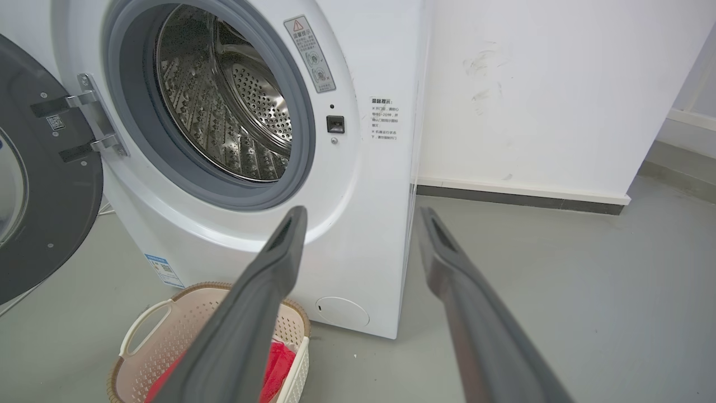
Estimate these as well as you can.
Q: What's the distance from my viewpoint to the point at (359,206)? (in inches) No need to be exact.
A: 15 in
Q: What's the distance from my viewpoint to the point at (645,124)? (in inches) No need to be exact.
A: 28 in
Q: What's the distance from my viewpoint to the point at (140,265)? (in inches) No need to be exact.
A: 32 in
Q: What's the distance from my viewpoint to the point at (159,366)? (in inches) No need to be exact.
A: 20 in
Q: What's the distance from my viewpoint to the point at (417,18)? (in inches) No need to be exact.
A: 10 in
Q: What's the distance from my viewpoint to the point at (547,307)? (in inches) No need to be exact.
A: 25 in
